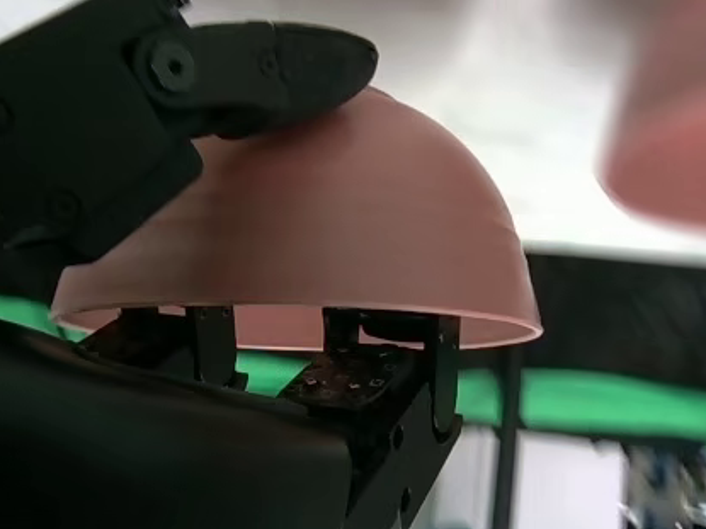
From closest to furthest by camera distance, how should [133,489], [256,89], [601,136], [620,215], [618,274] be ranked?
1. [133,489]
2. [256,89]
3. [601,136]
4. [620,215]
5. [618,274]

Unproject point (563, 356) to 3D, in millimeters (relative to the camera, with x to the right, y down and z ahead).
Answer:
(224, 98, 711)

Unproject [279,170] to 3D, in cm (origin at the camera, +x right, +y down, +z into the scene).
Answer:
(-1.3, -1.6, 11.8)

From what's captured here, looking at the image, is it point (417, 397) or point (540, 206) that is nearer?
point (417, 397)

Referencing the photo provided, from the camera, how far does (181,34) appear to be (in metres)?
0.087

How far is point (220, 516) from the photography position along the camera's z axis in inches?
2.73

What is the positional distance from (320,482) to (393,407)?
37 mm

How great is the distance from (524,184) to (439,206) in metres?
0.259

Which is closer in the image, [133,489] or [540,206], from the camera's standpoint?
[133,489]

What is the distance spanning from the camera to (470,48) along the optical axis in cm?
23.6

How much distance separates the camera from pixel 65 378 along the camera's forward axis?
0.203 feet

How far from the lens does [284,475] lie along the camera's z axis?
77 mm

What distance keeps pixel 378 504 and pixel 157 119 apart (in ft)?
0.219

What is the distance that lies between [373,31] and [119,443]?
0.196 meters

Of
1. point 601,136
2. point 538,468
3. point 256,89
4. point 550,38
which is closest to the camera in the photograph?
point 256,89

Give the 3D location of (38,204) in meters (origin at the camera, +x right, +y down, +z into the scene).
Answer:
(-0.035, -0.007, 0.074)

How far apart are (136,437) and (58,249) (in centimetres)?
2.9

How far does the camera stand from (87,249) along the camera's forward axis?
0.080 meters

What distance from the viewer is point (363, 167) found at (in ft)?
0.392

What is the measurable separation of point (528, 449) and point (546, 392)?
3.535 ft

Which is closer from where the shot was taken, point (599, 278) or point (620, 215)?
point (620, 215)

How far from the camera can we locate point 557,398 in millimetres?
729

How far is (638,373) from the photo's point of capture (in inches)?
27.40
